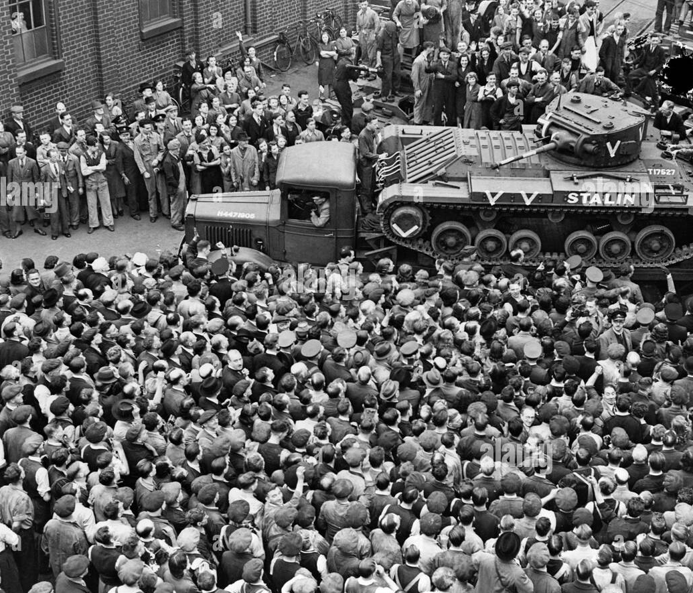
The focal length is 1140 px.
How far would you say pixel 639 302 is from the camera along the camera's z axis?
52.6 feet

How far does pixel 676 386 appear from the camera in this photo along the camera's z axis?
41.7 ft

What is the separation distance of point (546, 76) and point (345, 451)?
1425cm

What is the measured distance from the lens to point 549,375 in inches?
511

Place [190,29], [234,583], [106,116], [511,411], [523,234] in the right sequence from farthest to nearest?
[190,29] > [106,116] > [523,234] > [511,411] > [234,583]

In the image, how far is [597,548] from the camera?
10.1 metres

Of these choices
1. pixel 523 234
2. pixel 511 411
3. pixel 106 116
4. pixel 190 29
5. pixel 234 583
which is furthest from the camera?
pixel 190 29

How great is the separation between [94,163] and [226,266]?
5.09 meters

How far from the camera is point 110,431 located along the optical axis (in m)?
11.7

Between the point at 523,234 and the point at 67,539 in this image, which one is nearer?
the point at 67,539

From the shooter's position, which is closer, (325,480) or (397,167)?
(325,480)

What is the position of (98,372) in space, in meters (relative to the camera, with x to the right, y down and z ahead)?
(-2.78, 0.86, 12.76)

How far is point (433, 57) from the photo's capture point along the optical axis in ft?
79.6

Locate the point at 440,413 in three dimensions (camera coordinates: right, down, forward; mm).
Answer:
(951, 1183, 11596)

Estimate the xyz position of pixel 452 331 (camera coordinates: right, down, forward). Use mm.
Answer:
(1277, 421, 13820)

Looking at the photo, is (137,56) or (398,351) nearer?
(398,351)

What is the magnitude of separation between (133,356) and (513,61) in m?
13.4

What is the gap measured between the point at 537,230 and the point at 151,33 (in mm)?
10767

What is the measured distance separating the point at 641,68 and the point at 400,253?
900 centimetres

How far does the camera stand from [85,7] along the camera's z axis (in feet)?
75.5

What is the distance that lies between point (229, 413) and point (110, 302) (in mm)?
3444

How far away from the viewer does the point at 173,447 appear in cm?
1176

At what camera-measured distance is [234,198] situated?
18440 mm
